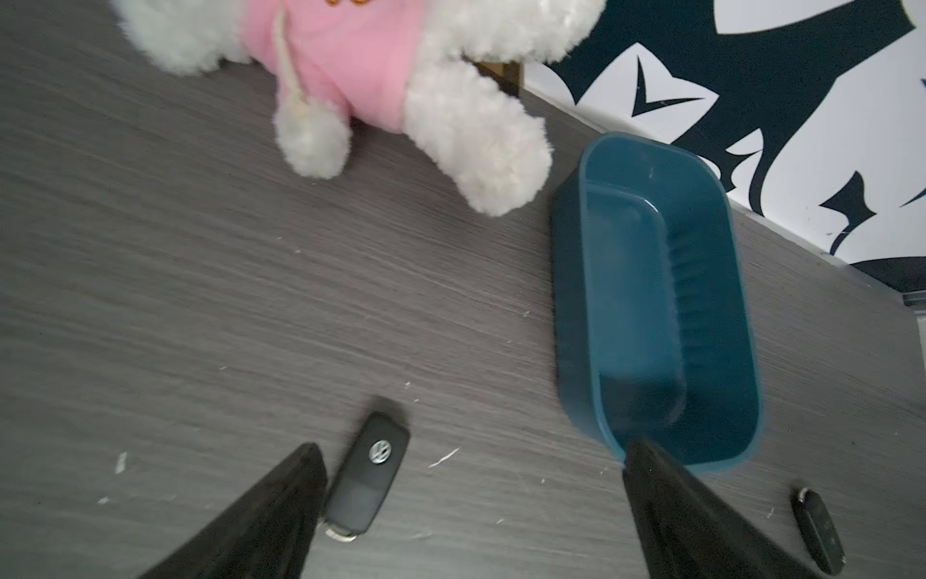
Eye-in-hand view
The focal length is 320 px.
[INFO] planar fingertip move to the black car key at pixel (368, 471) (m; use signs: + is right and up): [-0.065, -0.109]
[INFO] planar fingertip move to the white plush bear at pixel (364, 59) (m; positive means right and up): [-0.065, 0.112]
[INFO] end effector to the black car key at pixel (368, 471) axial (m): 0.071
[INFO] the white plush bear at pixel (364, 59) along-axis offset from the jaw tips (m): 0.176
